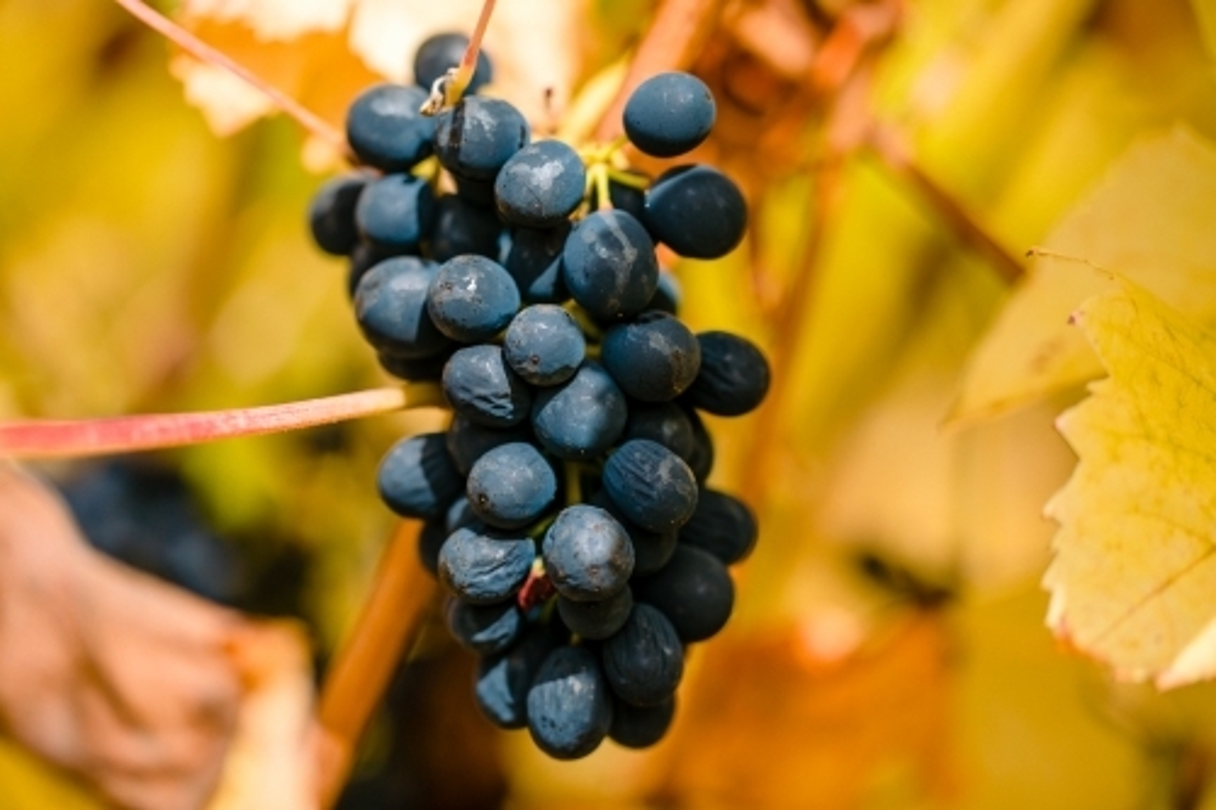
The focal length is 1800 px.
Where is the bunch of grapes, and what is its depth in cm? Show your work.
Pixel: (555, 390)
Edge pixels: (463, 40), (628, 745)
Span in pixels = √((628 - 463)² + (745 - 40)²) = 724 px
True span ≈ 11.1 cm
Depth = focal length × true span / span in pixels = 1800 × 11.1 / 724 = 27.6 cm
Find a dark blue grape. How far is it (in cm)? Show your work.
Pixel: (570, 704)
Edge pixels: (565, 757), (572, 648)
Span in pixels = √((572 - 565)² + (757 - 648)²) = 109 px
True span ≈ 1.7 cm
Depth = focal length × true span / span in pixels = 1800 × 1.7 / 109 = 28.1 cm
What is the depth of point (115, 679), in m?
0.389
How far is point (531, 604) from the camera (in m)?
0.283
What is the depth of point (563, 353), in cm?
26.6
